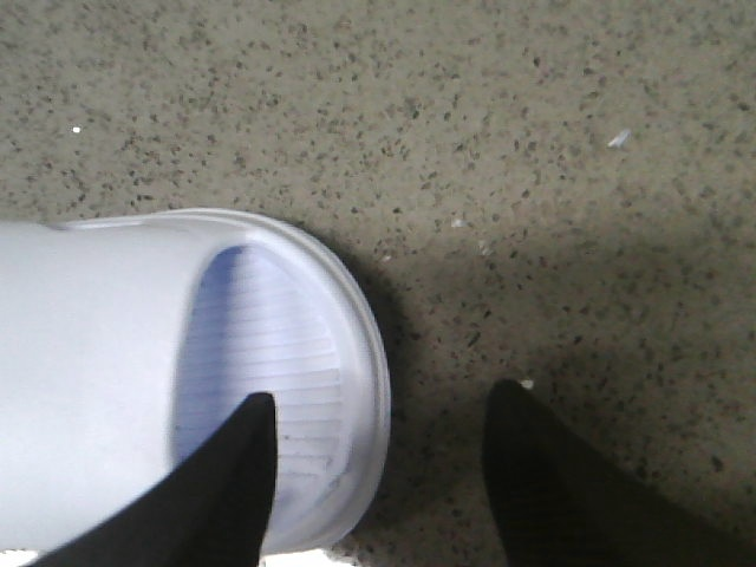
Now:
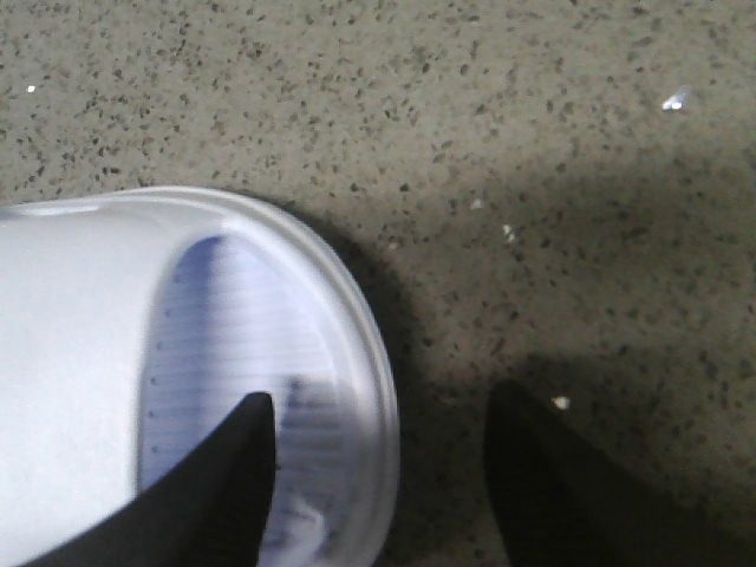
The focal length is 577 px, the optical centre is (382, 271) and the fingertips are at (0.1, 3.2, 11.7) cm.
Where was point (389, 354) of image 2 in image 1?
[385, 346]
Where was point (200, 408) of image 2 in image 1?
[219, 391]
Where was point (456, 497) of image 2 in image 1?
[437, 466]
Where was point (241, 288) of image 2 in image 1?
[259, 290]
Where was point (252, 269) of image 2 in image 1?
[269, 274]
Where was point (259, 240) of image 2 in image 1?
[277, 249]
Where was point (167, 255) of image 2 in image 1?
[200, 259]
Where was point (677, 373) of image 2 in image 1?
[621, 358]
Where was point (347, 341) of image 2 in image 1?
[351, 334]
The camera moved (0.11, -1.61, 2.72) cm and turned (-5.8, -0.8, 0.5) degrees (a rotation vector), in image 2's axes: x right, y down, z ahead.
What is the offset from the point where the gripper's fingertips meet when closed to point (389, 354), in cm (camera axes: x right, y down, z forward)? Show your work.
Same point in image 1: (385, 346)
Lens distortion: small
Without the rotation = (385, 346) rotated by (5.8, 0.8, -0.5) degrees = (393, 287)
Parallax in y = 287 − 354 = -67 px
Pixels from centre = 287 − 271 = 16 px
Depth = (focal length × move down − pixels from centre × move ahead) ÷ parallax = (577 × (-1.61) − 16 × 2.72) ÷ (-67) = (-928.97 − 43.52) ÷ (-67) = -972.49 ÷ (-67) = 14.5 cm
Right of the camera = (x − centre x) × depth ÷ focal length = (389 − 382) × 14.5 ÷ 577 = 0.2 cm
Down from the camera = (y − centre y) × depth ÷ focal length = (354 − 271) × 14.5 ÷ 577 = 2.1 cm
Offset = (right, down, depth) − fingertips = (0.2, 2.1, 14.5) − (0.1, 3.2, 11.7) = (0.1, -1.1, 2.8) cm
Would the fingertips close on that exact spot? no
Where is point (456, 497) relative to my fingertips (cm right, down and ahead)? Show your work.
Same point in image 1: (437, 466)
Lens distortion: small
Without the rotation = (437, 466) rotated by (5.8, 0.8, -0.5) degrees = (445, 403)
Parallax in y = 403 − 497 = -94 px
Pixels from centre = 403 − 271 = 132 px
Depth = (focal length × move down − pixels from centre × move ahead) ÷ parallax = (577 × (-1.61) − 132 × 2.72) ÷ (-94) = (-928.97 − 359.04) ÷ (-94) = -1288.01 ÷ (-94) = 13.7 cm
Right of the camera = (x − centre x) × depth ÷ focal length = (456 − 382) × 13.7 ÷ 577 = 1.8 cm
Down from the camera = (y − centre y) × depth ÷ focal length = (497 − 271) × 13.7 ÷ 577 = 5.4 cm
Offset = (right, down, depth) − fingertips = (1.8, 5.4, 13.7) − (0.1, 3.2, 11.7) = (1.7, 2.2, 2.0) cm
Would the fingertips close on that exact spot? no
